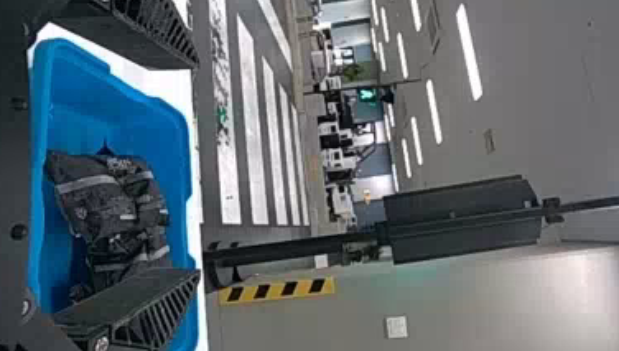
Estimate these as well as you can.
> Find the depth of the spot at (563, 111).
I'd estimate 2.68 m.
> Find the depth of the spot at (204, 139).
I'd estimate 2.63 m.
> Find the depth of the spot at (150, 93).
I'd estimate 0.59 m.
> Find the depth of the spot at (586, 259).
I'd estimate 2.13 m.
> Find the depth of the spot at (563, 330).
I'd estimate 2.11 m.
